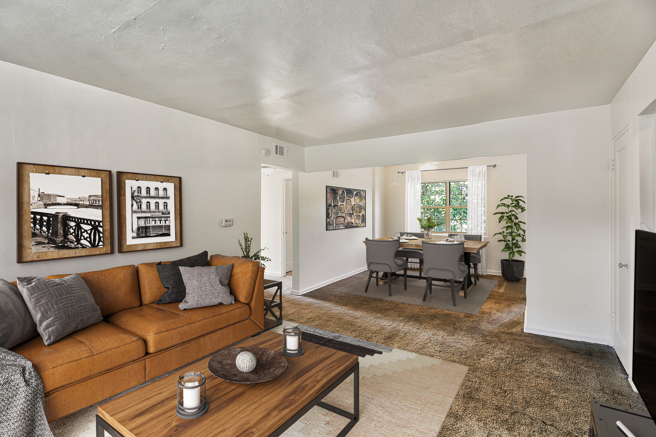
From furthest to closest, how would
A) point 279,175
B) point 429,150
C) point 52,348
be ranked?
point 279,175, point 429,150, point 52,348

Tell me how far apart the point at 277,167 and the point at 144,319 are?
113 inches

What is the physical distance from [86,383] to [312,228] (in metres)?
3.78

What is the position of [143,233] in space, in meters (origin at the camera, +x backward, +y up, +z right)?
(-3.19, -0.14, -1.83)

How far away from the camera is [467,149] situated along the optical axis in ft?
13.0

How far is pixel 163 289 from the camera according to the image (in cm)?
309

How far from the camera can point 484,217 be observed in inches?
261

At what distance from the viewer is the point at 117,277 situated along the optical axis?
2.82 meters

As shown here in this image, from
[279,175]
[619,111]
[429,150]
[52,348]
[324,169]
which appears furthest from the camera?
[279,175]

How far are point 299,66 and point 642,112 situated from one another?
2389 mm

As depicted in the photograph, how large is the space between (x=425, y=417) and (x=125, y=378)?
2060 mm

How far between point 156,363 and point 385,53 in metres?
2.79

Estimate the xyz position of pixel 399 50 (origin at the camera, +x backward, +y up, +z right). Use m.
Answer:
(-2.13, 1.11, 0.47)

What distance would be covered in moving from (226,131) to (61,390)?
9.85ft

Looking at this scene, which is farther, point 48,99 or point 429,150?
point 429,150

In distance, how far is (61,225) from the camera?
263 centimetres

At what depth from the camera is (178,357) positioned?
259 centimetres

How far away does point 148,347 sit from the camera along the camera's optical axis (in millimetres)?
2393

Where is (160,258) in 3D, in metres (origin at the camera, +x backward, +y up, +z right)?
(-3.37, -0.42, -1.75)

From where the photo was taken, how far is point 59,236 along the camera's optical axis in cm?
263

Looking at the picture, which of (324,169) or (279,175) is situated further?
(279,175)

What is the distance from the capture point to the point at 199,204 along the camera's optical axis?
3.73m

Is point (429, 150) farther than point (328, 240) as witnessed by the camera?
No
